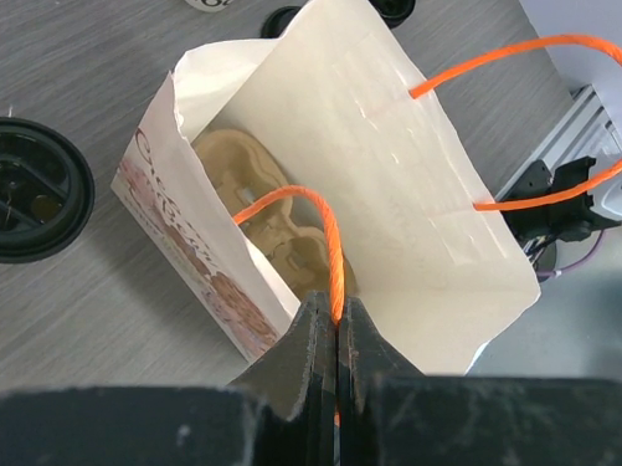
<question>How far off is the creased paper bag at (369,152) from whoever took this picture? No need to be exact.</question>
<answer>311 mm</answer>
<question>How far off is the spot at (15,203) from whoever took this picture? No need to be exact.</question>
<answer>298 mm</answer>
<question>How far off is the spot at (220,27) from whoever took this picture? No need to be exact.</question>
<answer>502 mm</answer>
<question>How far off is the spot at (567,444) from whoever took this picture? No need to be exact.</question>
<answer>30 mm</answer>
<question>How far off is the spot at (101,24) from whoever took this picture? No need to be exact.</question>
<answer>451 mm</answer>
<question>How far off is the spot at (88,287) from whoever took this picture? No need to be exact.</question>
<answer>420 mm</answer>
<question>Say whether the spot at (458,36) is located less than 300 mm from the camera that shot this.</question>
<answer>No</answer>
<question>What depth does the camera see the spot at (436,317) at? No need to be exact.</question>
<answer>332 mm</answer>
